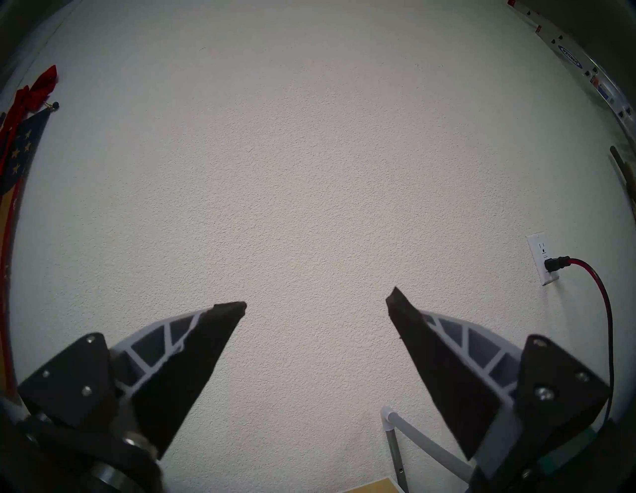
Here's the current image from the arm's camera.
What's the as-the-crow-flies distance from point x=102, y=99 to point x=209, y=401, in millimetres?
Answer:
698 millimetres
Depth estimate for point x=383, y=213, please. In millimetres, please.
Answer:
444 millimetres
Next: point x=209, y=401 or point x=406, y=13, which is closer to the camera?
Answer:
point x=209, y=401
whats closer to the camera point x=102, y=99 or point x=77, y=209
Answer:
point x=77, y=209
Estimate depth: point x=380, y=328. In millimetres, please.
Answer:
379 millimetres
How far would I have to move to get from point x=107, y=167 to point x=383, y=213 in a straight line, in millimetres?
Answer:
546 millimetres
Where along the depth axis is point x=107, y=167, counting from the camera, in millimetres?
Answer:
416 millimetres
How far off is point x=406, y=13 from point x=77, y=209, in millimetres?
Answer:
1128 millimetres
